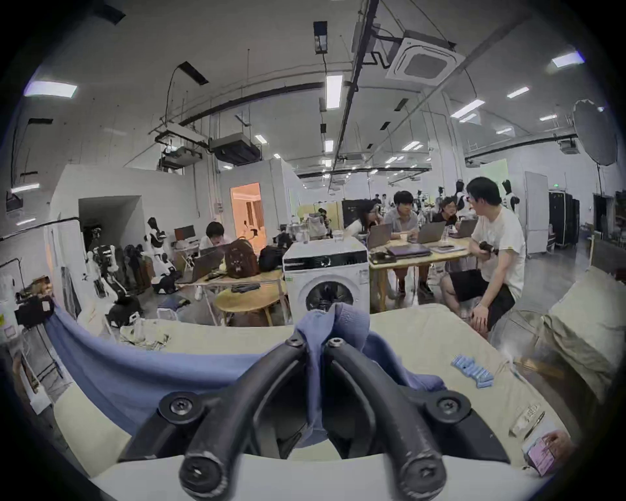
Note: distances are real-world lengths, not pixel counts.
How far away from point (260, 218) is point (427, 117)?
702.2 centimetres

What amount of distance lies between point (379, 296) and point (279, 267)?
0.80 metres

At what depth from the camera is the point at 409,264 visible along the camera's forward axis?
116.0 centimetres

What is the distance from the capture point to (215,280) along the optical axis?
4.279 ft

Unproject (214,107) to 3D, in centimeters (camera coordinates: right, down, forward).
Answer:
(-207.3, -302.0, 277.5)

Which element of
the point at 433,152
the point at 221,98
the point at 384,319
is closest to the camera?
the point at 384,319

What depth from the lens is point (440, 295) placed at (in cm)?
181.8

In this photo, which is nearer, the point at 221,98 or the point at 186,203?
the point at 221,98

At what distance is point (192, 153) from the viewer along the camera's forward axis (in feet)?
14.21

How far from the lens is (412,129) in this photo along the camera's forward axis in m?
5.59

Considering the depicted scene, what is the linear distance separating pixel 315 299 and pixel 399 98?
7.68 m

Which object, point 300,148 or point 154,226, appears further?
point 300,148

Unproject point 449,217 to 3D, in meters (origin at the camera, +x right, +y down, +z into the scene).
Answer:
(1.658, -0.401, 1.838)

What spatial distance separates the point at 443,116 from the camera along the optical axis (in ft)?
13.55

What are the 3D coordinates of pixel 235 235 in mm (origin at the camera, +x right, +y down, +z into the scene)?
(-2685, -546, 6065)

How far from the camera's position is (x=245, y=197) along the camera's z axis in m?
6.35

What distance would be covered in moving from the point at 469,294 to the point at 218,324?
227.4 centimetres

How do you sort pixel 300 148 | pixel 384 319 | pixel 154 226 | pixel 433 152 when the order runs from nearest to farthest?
pixel 384 319, pixel 154 226, pixel 433 152, pixel 300 148

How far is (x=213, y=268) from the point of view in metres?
1.43

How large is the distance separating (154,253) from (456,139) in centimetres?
896.5

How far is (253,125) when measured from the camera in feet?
19.77

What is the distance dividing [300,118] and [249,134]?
84.03 inches

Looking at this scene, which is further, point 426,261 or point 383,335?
point 426,261
